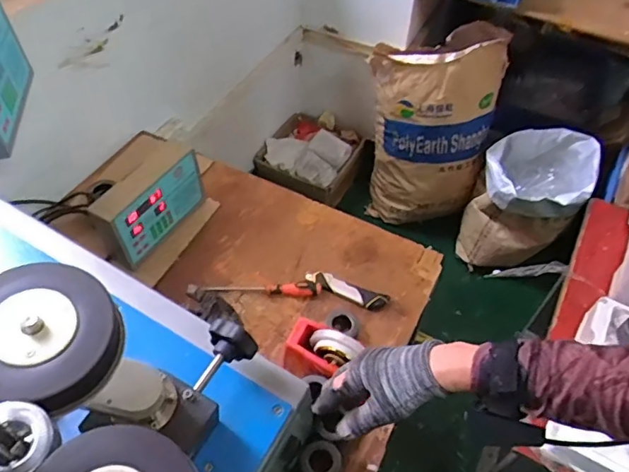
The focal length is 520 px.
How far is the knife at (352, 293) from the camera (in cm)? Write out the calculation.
Edge pixels: (305, 274), (385, 305)
True span across the view ≈ 16.5 cm
Span in the image = √((385 − 305)² + (305 − 274)²) = 86 px
Distance from the camera = focal length × true span ÷ span in the image = 520 × 16.5 ÷ 86 = 99.8 cm
